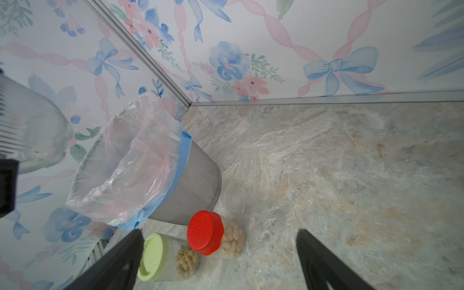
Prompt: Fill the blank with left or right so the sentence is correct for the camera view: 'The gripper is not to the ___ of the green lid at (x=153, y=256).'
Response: left

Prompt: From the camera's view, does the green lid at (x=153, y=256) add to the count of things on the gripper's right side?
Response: no

